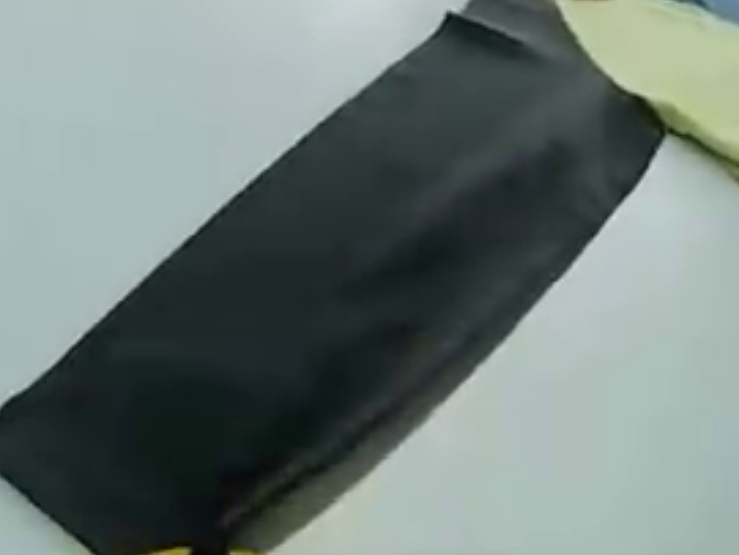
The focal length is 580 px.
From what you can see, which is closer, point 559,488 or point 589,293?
point 559,488

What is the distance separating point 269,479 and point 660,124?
27.1 cm

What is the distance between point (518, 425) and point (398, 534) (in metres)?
0.046

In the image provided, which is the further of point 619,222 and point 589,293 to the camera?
point 619,222

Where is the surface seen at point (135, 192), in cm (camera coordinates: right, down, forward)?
(-8.6, -3.3, 20.2)

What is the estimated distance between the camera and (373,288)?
181 mm

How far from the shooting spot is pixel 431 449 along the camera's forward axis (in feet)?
0.479

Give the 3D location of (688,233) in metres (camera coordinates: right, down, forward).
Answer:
(0.140, -0.020, 0.220)

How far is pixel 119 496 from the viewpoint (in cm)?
12.5

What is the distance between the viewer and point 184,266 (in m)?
0.179

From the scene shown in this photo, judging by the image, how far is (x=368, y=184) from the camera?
0.706 feet

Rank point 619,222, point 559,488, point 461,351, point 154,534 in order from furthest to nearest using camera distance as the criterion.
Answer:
point 619,222 > point 461,351 > point 559,488 > point 154,534

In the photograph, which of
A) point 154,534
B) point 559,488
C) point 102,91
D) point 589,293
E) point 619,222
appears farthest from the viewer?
point 102,91

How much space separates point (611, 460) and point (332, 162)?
147mm

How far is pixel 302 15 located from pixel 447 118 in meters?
0.135

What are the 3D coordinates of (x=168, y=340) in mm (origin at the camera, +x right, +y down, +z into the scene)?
(-58, 18, 159)

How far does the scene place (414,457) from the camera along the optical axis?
0.144 m

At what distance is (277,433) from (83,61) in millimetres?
249

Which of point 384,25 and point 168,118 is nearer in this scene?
point 168,118

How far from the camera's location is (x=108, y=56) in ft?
0.924

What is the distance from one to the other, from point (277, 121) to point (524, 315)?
0.132m

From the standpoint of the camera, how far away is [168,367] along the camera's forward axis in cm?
15.3

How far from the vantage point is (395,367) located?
0.162 m
